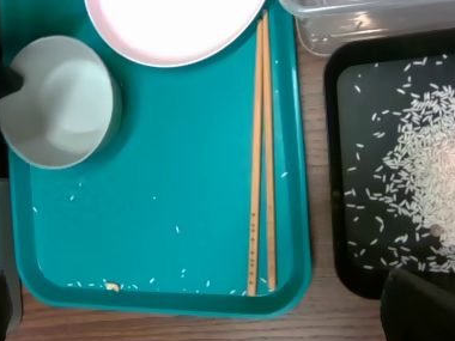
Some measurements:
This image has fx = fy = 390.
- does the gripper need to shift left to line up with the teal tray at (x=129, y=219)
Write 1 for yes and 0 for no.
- 1
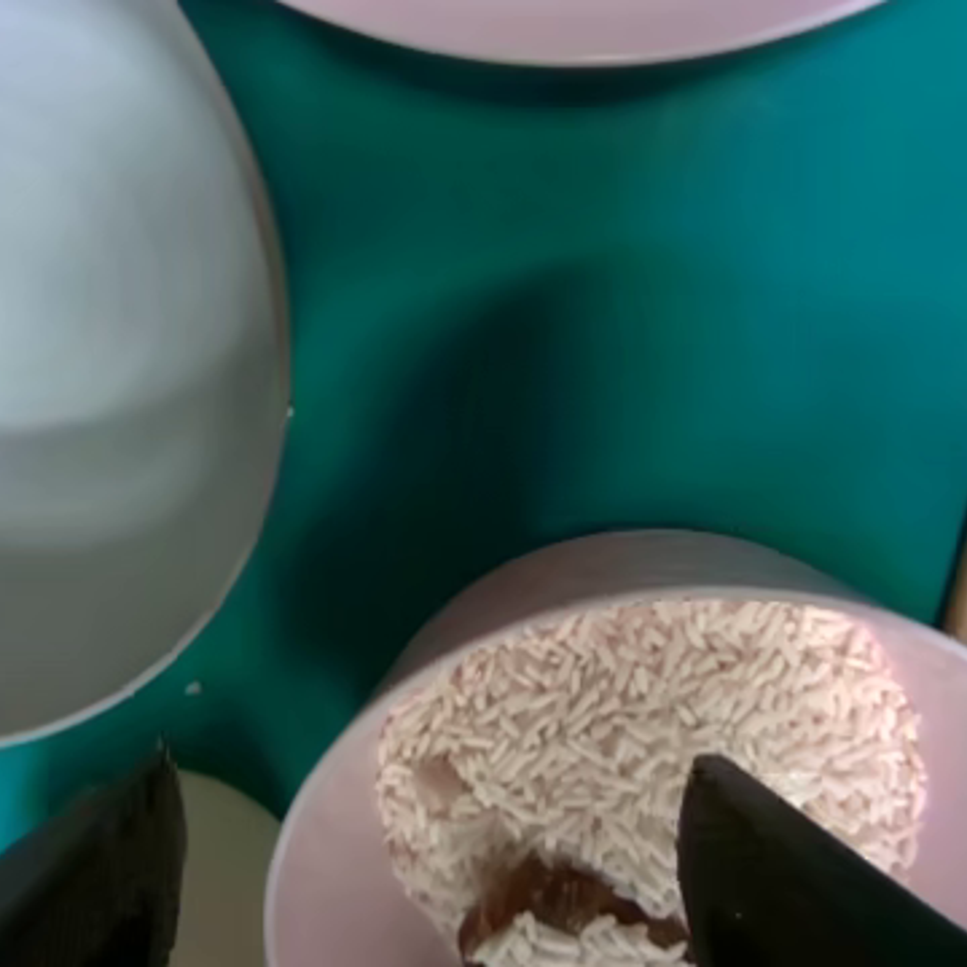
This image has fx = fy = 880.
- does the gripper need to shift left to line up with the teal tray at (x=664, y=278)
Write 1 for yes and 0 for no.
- 0
